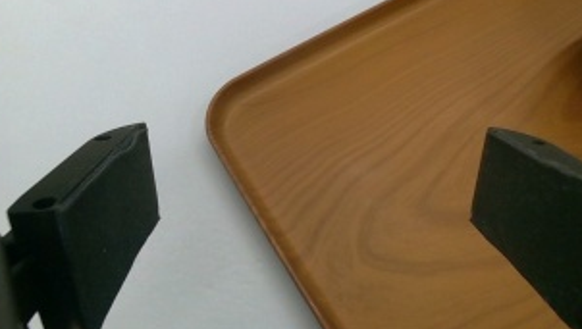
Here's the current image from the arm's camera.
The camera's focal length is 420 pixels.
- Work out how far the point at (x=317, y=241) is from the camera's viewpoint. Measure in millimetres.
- 213 mm
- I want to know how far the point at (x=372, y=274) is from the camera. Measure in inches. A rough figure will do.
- 8 in
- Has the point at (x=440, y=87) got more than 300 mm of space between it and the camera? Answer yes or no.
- no
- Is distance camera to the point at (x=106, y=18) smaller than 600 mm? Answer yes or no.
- yes
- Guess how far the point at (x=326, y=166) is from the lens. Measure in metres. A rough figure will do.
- 0.23 m
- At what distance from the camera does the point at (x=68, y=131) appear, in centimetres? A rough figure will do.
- 26 cm
